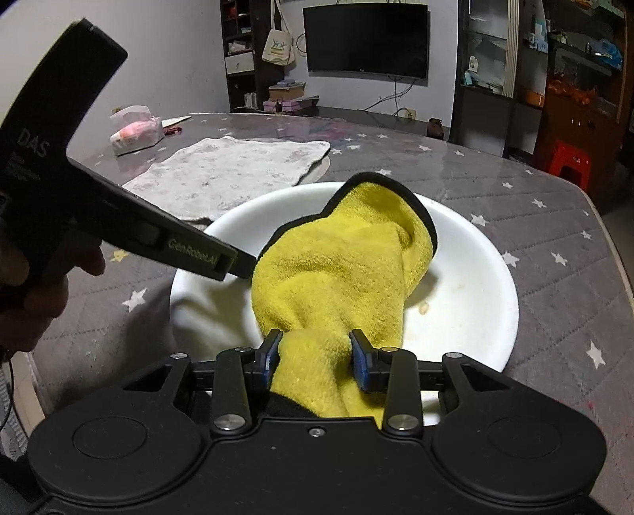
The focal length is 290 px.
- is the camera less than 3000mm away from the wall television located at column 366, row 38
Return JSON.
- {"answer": true}
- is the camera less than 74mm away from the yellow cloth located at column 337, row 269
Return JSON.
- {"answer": false}
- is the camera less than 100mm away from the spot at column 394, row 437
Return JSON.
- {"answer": true}
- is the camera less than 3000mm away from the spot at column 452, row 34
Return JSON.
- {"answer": true}
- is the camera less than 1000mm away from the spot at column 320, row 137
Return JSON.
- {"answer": true}
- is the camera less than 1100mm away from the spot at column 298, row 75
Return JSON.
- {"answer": false}
